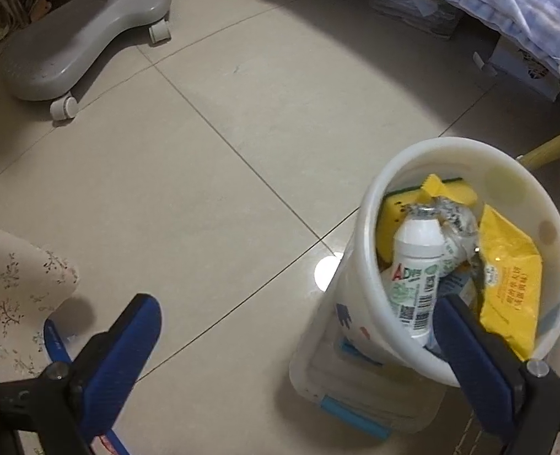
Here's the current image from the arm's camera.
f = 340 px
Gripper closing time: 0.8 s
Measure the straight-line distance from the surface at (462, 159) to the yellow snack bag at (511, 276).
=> 4.1 inches
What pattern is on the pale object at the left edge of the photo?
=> Small reddish-brown floral sprigs
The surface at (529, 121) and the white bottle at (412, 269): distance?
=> 29.3 inches
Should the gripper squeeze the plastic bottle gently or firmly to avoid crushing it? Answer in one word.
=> Gently
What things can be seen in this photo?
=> There is a white bucket holding a bottle and yellow wrappers, a clear container with blue clips, a grey base on casters, a patterned pale object and a tiled floor.
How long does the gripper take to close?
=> The gripper takes 0.8 s to close.
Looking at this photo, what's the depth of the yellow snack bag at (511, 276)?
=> 8.1 inches
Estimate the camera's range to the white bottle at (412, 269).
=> 8.6 inches
